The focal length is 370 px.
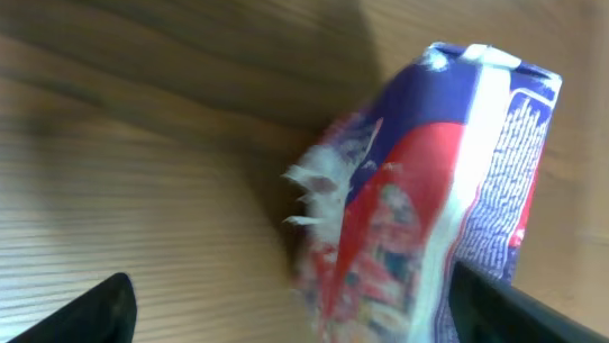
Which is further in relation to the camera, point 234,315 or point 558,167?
point 558,167

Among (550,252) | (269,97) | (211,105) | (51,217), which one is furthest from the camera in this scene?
(550,252)

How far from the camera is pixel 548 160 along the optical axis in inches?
18.87

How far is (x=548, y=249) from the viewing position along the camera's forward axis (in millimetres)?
490

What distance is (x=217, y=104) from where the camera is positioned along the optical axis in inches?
7.26

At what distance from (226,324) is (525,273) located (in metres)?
0.395

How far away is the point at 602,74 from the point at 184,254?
0.661 m

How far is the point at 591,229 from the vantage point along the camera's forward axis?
0.558 m

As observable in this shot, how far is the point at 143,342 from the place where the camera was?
0.165 m

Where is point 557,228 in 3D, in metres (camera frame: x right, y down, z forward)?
(0.340, 0.077, 0.509)

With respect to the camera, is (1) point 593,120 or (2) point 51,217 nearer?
(2) point 51,217

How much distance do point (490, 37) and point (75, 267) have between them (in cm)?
40.1

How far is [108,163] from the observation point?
152mm

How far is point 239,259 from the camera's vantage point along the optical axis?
0.196 metres

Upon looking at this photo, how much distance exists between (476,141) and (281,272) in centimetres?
14.4

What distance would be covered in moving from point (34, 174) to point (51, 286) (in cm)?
4.5

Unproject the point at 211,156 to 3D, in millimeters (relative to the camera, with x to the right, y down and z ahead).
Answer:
(-48, -7, 184)

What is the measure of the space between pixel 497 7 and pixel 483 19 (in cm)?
3.3

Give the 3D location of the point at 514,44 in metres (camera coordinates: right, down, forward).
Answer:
(0.228, -0.139, 0.407)

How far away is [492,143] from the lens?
105 millimetres

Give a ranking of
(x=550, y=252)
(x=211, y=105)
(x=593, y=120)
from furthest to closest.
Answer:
1. (x=593, y=120)
2. (x=550, y=252)
3. (x=211, y=105)

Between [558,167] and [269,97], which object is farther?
[558,167]

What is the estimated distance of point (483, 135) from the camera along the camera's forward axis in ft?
0.343
